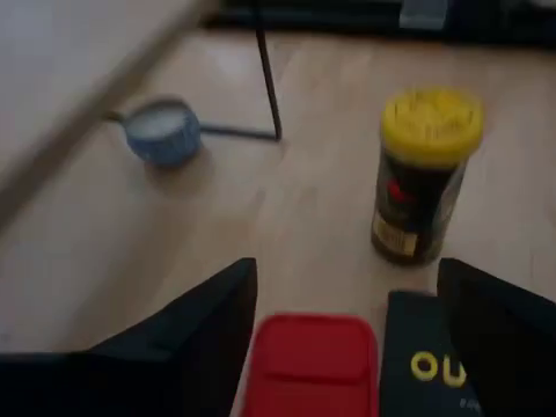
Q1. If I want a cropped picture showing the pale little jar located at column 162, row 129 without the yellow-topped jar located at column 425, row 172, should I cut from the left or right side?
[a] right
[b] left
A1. [a]

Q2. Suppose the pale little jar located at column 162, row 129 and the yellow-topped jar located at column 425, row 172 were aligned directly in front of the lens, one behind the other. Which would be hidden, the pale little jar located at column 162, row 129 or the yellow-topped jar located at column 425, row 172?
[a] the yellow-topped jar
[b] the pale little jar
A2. [b]

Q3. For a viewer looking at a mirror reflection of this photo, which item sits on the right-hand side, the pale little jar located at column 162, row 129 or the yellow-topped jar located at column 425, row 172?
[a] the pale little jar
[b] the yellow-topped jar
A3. [a]

